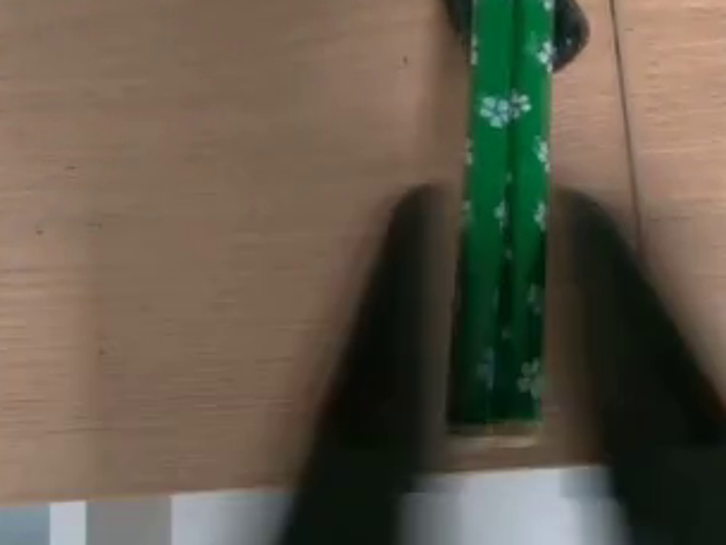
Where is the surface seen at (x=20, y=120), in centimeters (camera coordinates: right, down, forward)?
(-6.3, -2.8, 14.9)

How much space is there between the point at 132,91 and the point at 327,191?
0.042 meters

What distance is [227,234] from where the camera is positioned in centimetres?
14.3

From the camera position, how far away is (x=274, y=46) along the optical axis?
0.488 ft

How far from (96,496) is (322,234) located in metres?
0.058

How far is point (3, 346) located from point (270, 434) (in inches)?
1.91

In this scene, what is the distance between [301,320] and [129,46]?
6.2 centimetres

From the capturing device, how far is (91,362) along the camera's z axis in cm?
14.0

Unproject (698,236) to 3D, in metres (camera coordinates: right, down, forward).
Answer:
(0.062, -0.007, 0.138)

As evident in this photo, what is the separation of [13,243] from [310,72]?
6.1 centimetres

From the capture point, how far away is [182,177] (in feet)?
0.476

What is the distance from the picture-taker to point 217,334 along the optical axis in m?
0.140

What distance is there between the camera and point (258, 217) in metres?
0.143

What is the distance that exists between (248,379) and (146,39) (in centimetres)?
6.8

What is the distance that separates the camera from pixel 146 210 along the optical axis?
14.4 cm

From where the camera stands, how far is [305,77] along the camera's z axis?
0.483 feet

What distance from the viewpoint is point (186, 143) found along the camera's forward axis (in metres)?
0.146

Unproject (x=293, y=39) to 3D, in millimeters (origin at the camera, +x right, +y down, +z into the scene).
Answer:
(-13, -45, 149)
